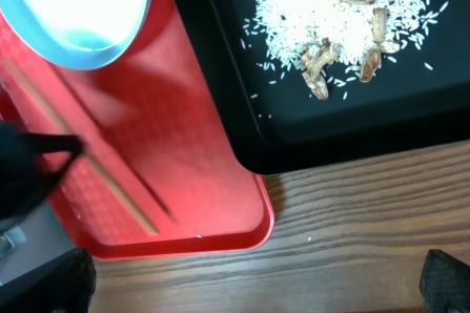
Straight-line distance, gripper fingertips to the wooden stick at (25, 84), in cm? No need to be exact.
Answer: 41 cm
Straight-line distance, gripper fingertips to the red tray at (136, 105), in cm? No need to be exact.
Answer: 29 cm
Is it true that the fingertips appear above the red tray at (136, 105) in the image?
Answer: no
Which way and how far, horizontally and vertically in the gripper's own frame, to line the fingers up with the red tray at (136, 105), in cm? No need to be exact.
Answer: left: 12 cm, then down: 4 cm
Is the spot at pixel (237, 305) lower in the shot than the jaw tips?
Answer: yes
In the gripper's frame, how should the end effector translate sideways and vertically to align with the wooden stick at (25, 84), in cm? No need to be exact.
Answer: left: 27 cm, then down: 3 cm
